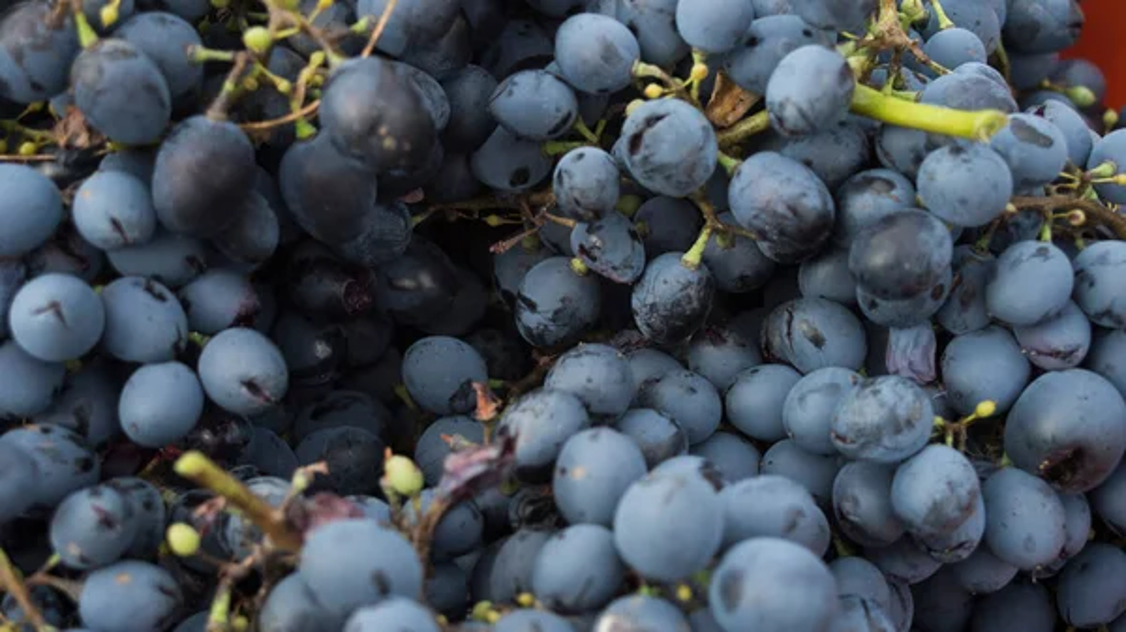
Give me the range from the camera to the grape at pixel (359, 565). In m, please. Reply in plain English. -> Seen from the camera, the grape at pixel (359, 565) lies at a depth of 0.223 m.
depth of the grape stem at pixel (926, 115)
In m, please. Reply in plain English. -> The grape stem at pixel (926, 115) appears at a camera distance of 0.263 m.
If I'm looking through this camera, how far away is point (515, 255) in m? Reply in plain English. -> The z-distance from the camera to point (515, 255) is 0.306 m.
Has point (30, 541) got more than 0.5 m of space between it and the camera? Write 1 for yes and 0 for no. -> 0
